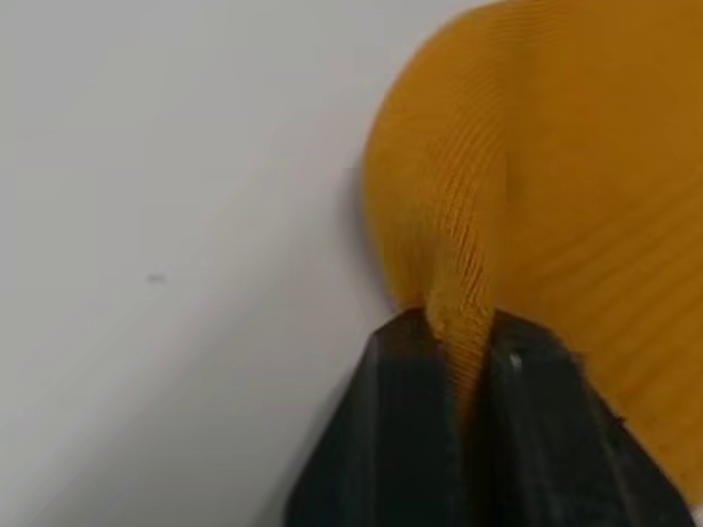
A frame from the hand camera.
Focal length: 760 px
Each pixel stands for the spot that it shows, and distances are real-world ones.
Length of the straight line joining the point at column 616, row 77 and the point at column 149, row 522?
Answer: 9.5 centimeters
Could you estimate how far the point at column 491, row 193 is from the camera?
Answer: 9.9 centimeters
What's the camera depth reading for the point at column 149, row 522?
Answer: 9.4 centimeters
